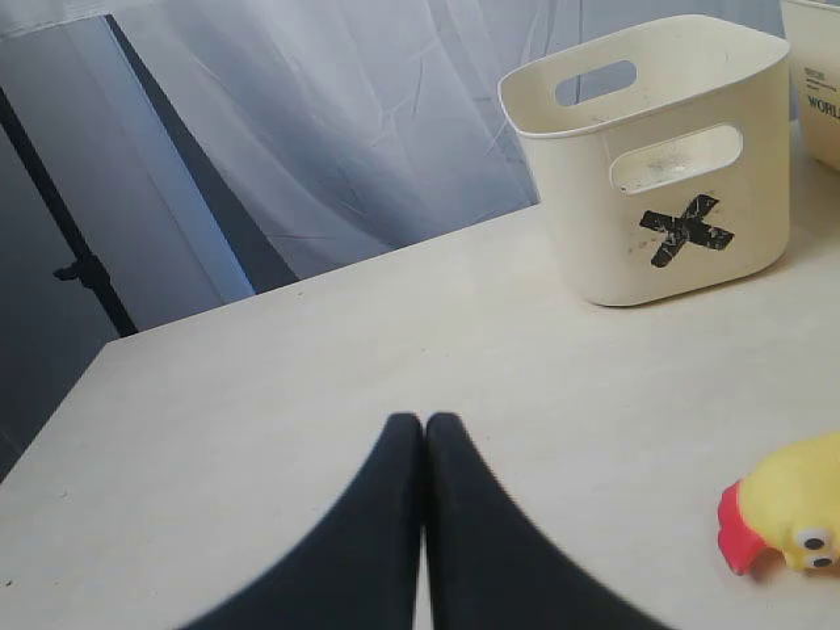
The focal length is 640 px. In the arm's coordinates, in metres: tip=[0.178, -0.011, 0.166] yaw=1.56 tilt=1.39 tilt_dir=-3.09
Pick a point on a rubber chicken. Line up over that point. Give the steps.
Rubber chicken: at (782, 508)
Spot straight below the gripper: below the image
Gap right in the image ≈ 0.104 m
Gap up in the image ≈ 0.095 m
Image right, in the arm's axes = (cos(yaw), sin(yaw)) = (cos(1.56), sin(1.56)) = (0.011, 1.000)
Image up, in the arm's axes = (-sin(yaw), cos(yaw)) = (-1.000, 0.011)
Move = gap right × image right + gap up × image up = 0.104 × (0.011, 1.000) + 0.095 × (-1.000, 0.011) = (-0.094, 0.105) m
New position = tip + move = (0.178, -0.011) + (-0.094, 0.105) = (0.084, 0.094) m
Distance to move = √((-0.094)² + 0.105²) = 0.141 m
Lined up already (within 0.02 m)? 0.141 ≥ 0.02, so no
